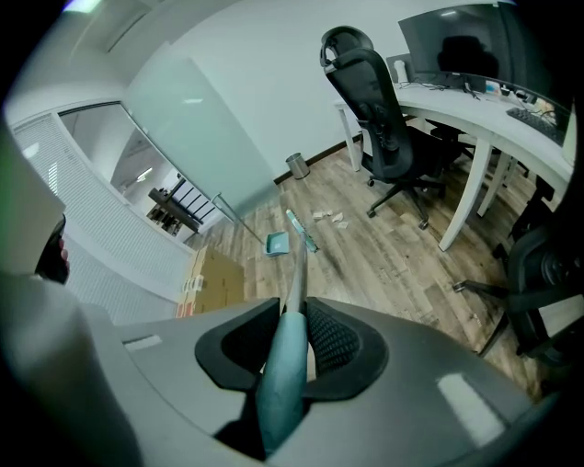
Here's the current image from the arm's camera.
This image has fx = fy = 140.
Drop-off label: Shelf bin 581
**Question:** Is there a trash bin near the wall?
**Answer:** Yes, a small bin stands on the floor by the wall.

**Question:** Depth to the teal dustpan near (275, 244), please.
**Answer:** It's 1.30 meters away.

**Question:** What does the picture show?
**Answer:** A gripper holds a teal broom handle in an office with a wood-look floor, a dustpan, scraps of litter, a desk and black chairs.

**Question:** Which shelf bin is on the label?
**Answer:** Shelf bin 581.

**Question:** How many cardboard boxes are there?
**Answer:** Just one.

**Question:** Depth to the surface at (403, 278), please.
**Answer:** The surface at (403, 278) sits about 0.64 meters away.

